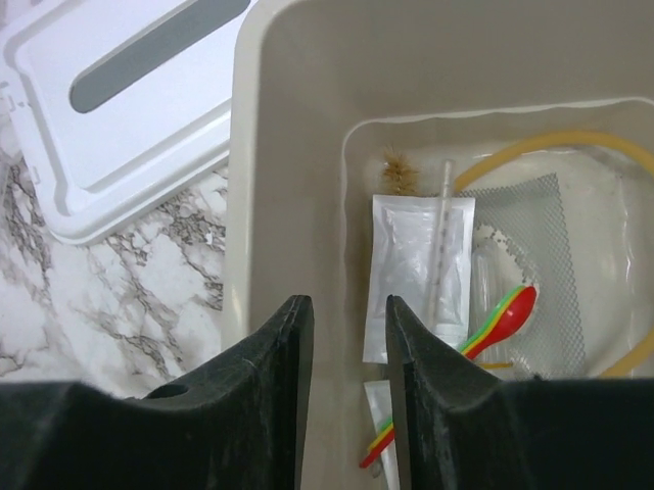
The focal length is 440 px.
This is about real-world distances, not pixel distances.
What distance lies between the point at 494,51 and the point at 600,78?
0.06 m

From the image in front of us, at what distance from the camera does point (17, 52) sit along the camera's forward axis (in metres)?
0.40

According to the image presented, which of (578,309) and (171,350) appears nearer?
(578,309)

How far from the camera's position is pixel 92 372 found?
349mm

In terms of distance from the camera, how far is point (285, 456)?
99 mm

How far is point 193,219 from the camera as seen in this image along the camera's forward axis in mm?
341

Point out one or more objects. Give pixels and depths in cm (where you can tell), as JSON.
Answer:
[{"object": "small brush", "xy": [402, 172], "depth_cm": 28.7}, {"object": "mesh sheet", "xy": [542, 246]}, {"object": "clear packet", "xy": [418, 270]}]

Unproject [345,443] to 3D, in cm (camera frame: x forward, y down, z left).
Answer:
(25.3, 11.4, -1.1)

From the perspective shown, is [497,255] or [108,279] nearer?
[497,255]

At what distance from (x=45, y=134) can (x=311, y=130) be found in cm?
27.3

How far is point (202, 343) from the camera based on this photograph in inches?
12.78

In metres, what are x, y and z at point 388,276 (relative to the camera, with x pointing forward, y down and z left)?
(0.257, 0.018, -0.036)

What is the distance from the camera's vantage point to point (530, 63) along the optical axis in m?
0.20

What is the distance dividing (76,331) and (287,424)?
1.038 ft

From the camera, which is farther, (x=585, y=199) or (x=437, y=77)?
(x=585, y=199)

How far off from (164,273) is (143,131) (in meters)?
0.11

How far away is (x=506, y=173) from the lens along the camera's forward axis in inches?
10.79

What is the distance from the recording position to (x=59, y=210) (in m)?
0.36
